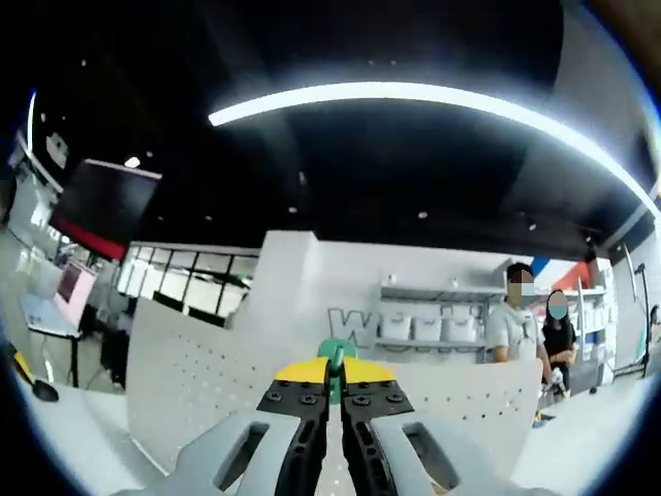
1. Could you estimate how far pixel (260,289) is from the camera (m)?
2.852 meters
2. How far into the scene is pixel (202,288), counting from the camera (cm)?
393.0 centimeters
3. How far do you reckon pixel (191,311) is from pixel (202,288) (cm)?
59.1 centimeters
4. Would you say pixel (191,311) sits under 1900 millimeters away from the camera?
no
